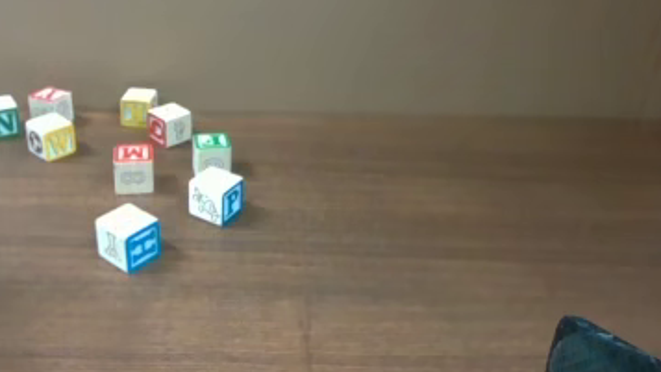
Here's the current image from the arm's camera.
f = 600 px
Trimming the picture strip by strip from its bottom, does the block at column 126, row 226 survive longer than the white embossed wooden cube at column 130, row 154?
[A] yes [B] no
=> [B]
Which way should the gripper drift, right or left, to bump into the block at column 126, row 226?
[A] left [B] right
=> [A]
